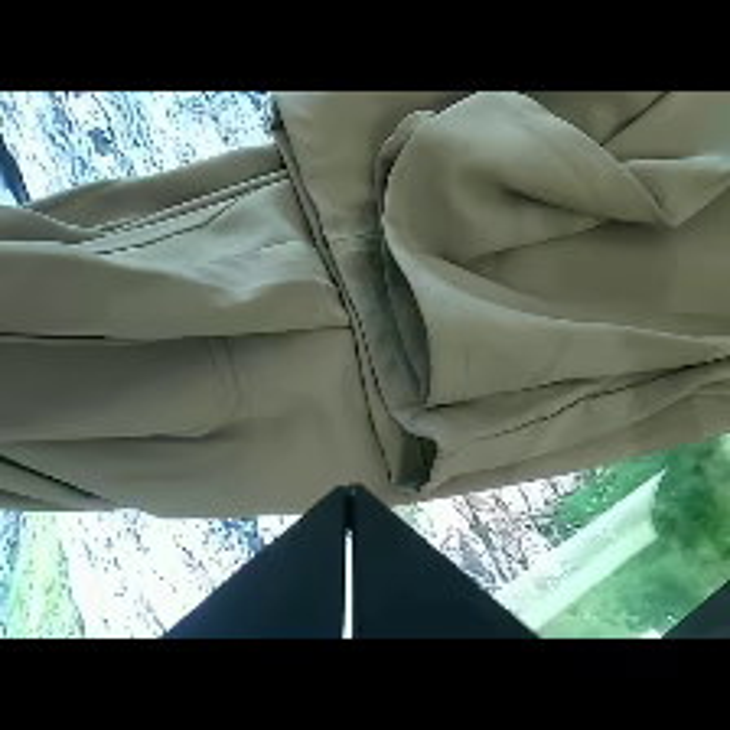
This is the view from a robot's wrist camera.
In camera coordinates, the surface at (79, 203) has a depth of 409 millimeters.
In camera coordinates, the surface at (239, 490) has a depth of 390 millimeters.
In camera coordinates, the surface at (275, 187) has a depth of 430 millimeters.
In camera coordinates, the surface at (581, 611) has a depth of 454 millimeters.
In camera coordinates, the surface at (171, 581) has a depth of 396 millimeters.
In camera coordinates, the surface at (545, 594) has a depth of 449 millimeters.
